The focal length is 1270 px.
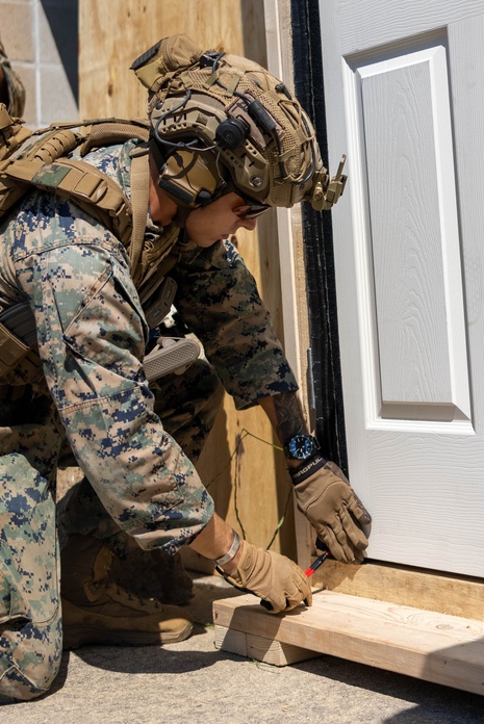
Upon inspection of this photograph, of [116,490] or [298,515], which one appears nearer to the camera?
[116,490]

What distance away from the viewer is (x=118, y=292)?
2491mm

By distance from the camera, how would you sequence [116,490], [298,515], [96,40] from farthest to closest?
[96,40] > [298,515] > [116,490]

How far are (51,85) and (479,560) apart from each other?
11.2ft

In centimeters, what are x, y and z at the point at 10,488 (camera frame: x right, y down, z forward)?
(-48, 26, 272)

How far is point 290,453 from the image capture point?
2.85 metres

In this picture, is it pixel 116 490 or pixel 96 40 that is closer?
pixel 116 490

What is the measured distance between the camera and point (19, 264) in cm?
259

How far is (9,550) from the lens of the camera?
2.65 meters

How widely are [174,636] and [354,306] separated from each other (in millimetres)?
886

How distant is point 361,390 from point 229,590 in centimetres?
63

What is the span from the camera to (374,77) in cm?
269

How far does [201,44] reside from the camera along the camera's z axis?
10.9 feet

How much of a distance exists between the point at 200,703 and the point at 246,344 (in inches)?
31.4

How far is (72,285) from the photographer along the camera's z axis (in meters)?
2.46

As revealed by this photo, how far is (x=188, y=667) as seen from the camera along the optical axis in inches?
110

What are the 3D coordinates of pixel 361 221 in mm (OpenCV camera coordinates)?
(260, -307, 2756)

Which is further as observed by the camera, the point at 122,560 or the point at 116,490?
the point at 122,560

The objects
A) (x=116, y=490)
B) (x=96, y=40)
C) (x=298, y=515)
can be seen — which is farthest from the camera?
(x=96, y=40)

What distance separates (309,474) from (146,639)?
579 millimetres

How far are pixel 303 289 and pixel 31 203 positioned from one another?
25.2 inches

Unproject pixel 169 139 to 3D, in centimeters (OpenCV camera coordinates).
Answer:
(-15, -45, 256)

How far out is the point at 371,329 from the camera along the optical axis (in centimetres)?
278
